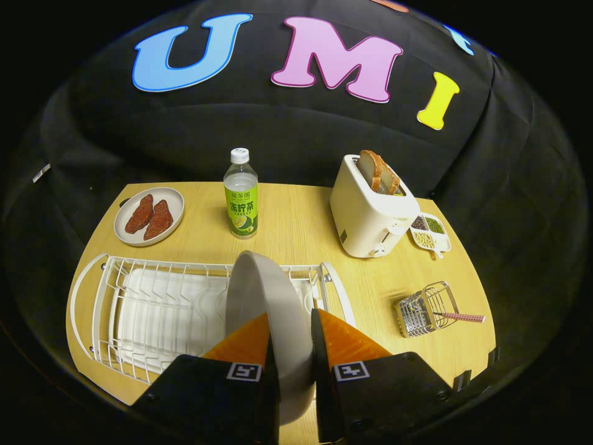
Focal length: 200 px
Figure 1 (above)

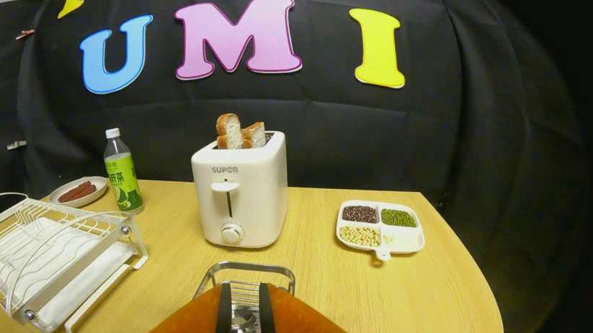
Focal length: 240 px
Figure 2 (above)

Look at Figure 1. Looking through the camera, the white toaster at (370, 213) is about 33.5 centimeters away.
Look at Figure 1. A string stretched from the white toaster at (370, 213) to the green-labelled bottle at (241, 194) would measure 22.7 centimeters.
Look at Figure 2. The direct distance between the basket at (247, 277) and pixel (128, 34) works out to 84.6 centimeters.
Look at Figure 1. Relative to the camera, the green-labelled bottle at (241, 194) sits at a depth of 33.7 centimeters.
